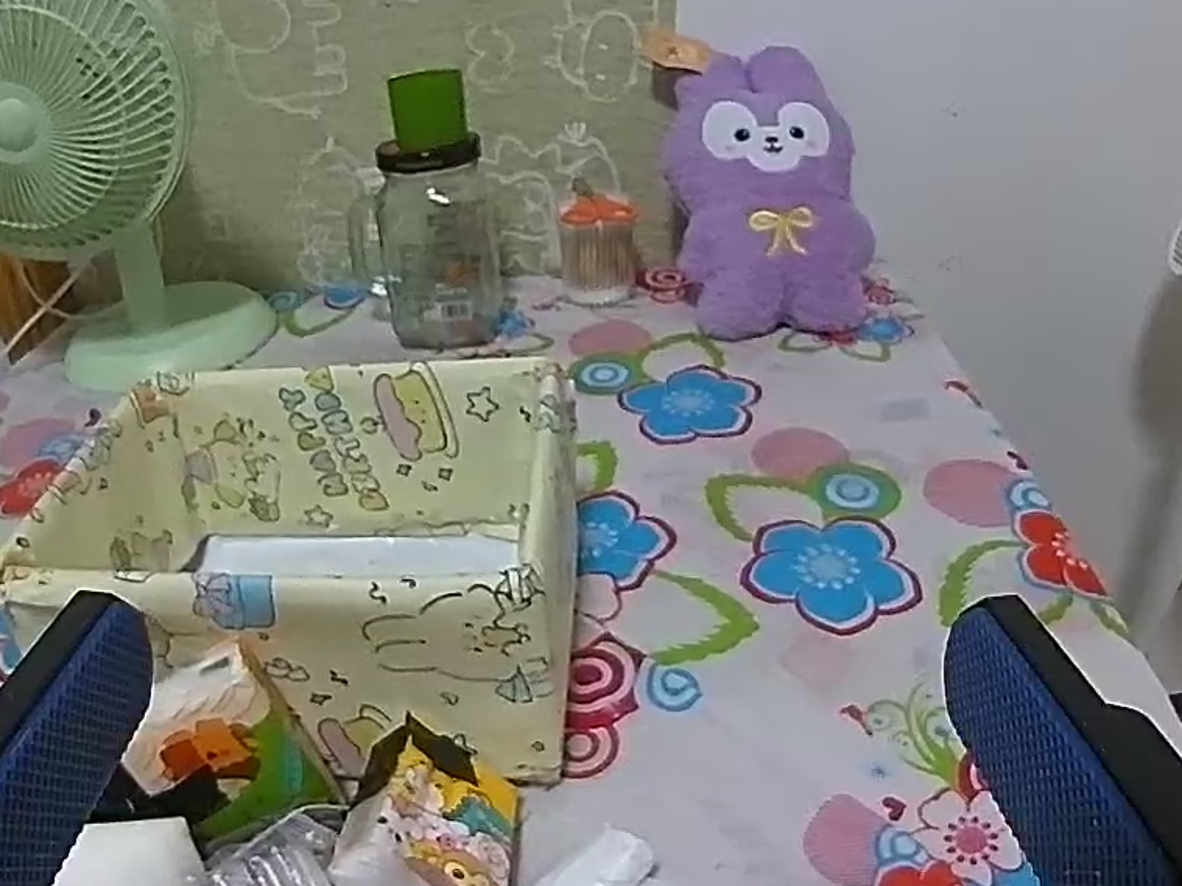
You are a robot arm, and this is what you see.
With respect to the green desk fan, is the purple plush bunny on the right or the left as seen in the photo?
right
Compared with the green lid, is the green desk fan on the right or the left in the picture?
left
Is the purple plush bunny narrow enough to grasp if the fingers open to 10 inches?
yes
